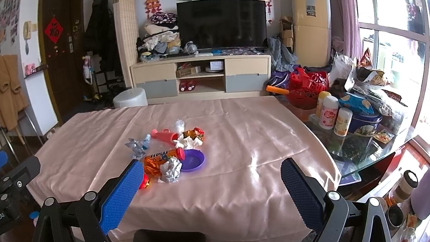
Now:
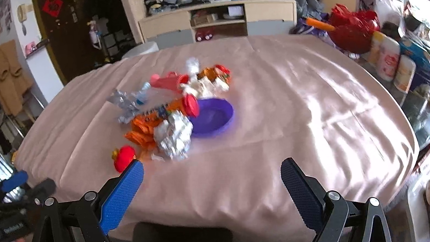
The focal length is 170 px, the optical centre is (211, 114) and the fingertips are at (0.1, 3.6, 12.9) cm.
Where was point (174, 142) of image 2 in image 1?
[173, 172]
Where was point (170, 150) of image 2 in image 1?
[170, 176]
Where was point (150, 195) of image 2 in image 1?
[157, 200]
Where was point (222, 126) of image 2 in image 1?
[197, 166]
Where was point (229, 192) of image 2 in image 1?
[200, 197]
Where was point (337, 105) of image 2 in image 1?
[272, 153]
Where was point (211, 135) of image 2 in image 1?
[191, 171]
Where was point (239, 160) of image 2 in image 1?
[206, 183]
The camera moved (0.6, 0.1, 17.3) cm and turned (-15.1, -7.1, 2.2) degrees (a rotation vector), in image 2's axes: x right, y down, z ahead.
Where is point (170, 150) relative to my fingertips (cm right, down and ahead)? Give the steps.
In image 1: (170, 176)
Lens distortion: too large to triangulate
Estimated depth ≈ 17.0 cm
Right of the camera ≈ -4.3 cm
Down from the camera ≈ 3.8 cm
Offset = (right, down, depth) − fingertips = (-4.3, 3.8, 17.0) − (0.1, 3.6, 12.9) = (-4.4, 0.2, 4.1) cm
Would the fingertips close on that exact spot? no
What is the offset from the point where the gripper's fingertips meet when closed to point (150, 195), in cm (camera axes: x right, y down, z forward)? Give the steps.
In image 1: (157, 200)
Lens distortion: too large to triangulate
Estimated depth ≈ 16.1 cm
Right of the camera ≈ -6.6 cm
Down from the camera ≈ 8.8 cm
Offset = (right, down, depth) − fingertips = (-6.6, 8.8, 16.1) − (0.1, 3.6, 12.9) = (-6.7, 5.2, 3.2) cm
Would the fingertips close on that exact spot? no
